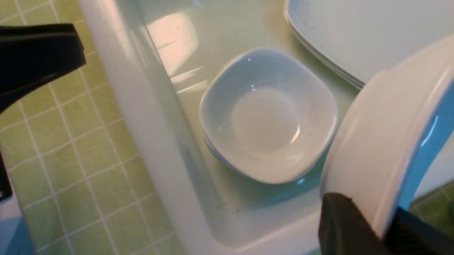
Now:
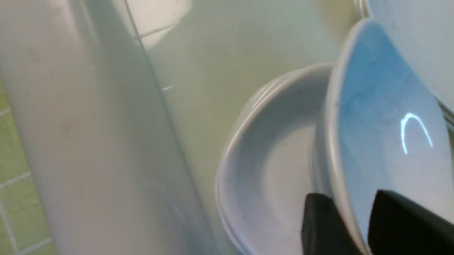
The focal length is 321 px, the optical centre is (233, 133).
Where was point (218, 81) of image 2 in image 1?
[210, 69]
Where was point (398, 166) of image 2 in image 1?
[308, 98]
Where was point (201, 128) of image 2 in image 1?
[200, 97]
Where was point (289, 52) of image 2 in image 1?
[254, 49]
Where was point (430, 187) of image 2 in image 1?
[326, 107]
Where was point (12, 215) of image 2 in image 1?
[89, 154]
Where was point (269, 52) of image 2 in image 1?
[241, 50]
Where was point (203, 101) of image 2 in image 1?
[201, 81]
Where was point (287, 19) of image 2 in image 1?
[251, 29]
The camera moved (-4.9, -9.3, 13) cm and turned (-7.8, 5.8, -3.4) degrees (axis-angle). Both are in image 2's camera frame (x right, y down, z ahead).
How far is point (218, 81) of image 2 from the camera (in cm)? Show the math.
Match in image 1: (210, 69)
Lens distortion: small
With the camera's turn undone = (210, 69) rotated by (7.8, -5.8, 3.4) degrees = (181, 19)
Shift in y = 19 - 81 = -62 px
Pixels from centre = 19 - 133 = -114 px
Depth = (focal length * move down - pixels from centre * move ahead) / shift = (321 * (-9.3) - (-114) * 13) / (-62) = (-2985.3 - (-1482)) / (-62) = -1503.3 / (-62) = 24.2 cm
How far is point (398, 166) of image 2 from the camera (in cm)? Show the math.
Match in image 1: (308, 98)
Lens distortion: small
With the camera's turn undone = (308, 98) rotated by (7.8, -5.8, 3.4) degrees = (279, 58)
Shift in x = 279 - 398 = -119 px
Pixels from centre = 279 - 233 = 46 px
Depth = (focal length * move right - pixels from centre * move ahead) / shift = (321 * (-4.9) - 46 * 13) / (-119) = (-1572.9 - 598) / (-119) = -2170.9 / (-119) = 18.2 cm
